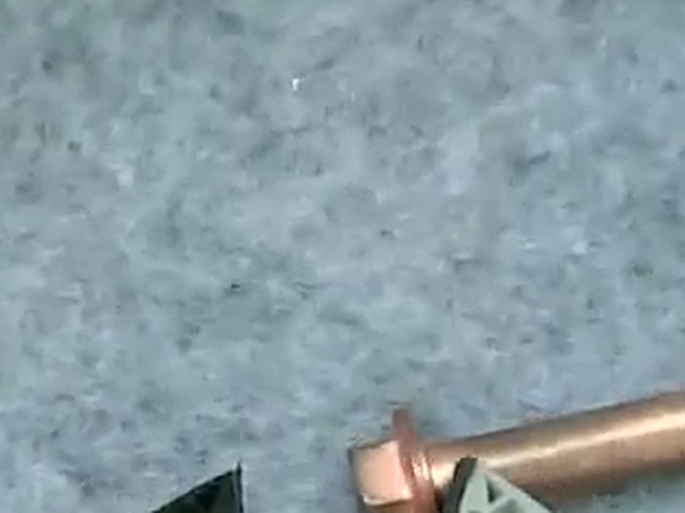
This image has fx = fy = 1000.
**Depth of the point at (320, 86) from the viewer?**
Approx. 0.122 meters.

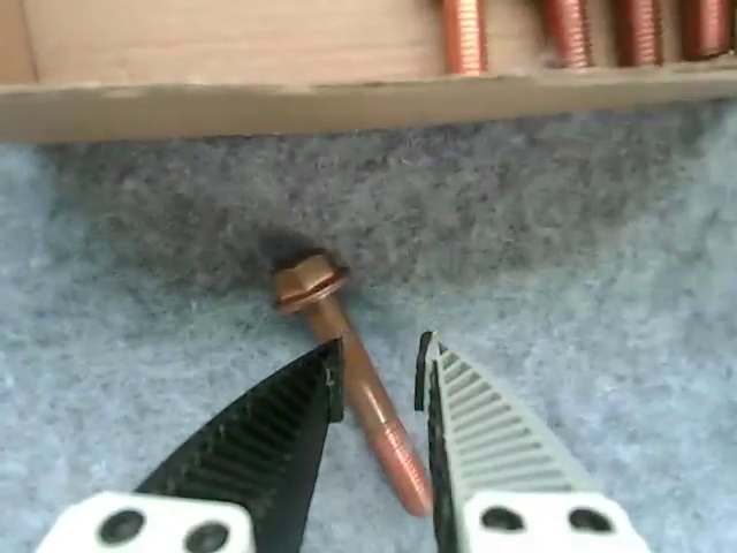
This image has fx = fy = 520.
**Depth of the point at (261, 153) from the viewer?**
Approx. 0.119 meters.

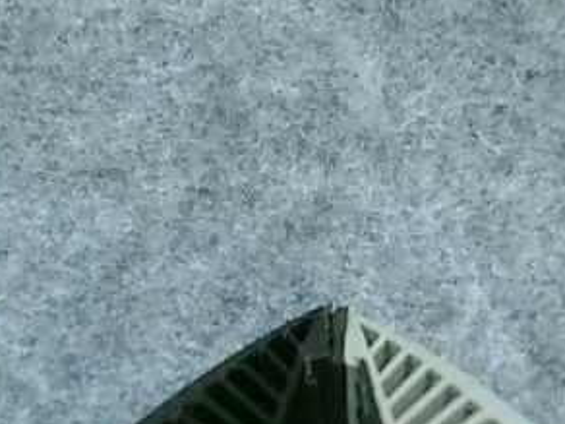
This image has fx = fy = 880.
**Depth of the point at (438, 233) from the viewer?**
Approx. 0.123 meters.

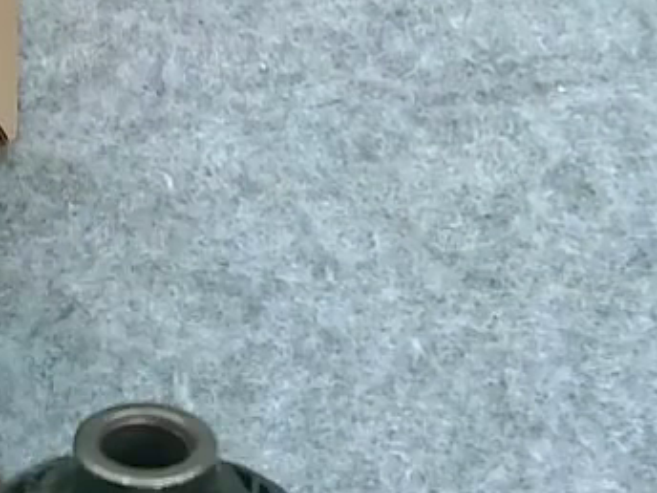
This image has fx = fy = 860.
**Depth of the point at (12, 79) from the viewer?**
Approx. 0.185 meters.

